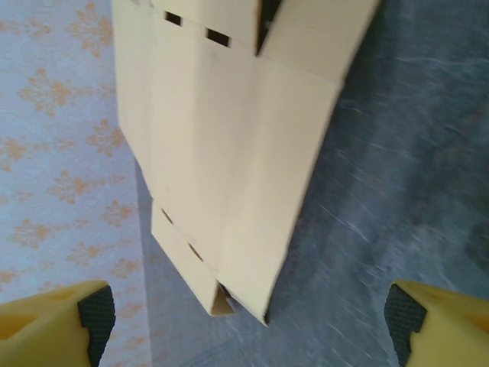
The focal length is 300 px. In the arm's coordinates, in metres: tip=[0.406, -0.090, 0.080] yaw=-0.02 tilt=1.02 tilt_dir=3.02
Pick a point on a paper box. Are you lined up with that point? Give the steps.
Paper box: pixel (230, 146)
Going straight down, the gripper lands at: (377, 235)
Offset right in the picture ~ -0.068 m
Offset up in the picture ~ 0.028 m
Picture right, in the arm's axes = (cos(yaw), sin(yaw)) = (cos(-0.02), sin(-0.02)) = (1.000, -0.020)
Picture up, in the arm's axes = (-sin(yaw), cos(yaw)) = (0.020, 1.000)
Move = offset right * picture right + offset up * picture up = -0.068 * (1.000, -0.020) + 0.028 * (0.020, 1.000) = (-0.067, 0.029) m
New position = tip + move = (0.406, -0.090) + (-0.067, 0.029) = (0.339, -0.061) m
Distance to move = sqrt((-0.067)**2 + 0.029**2) = 0.073 m
Lined up (within 0.02 m)? 0.073 >= 0.02, so no
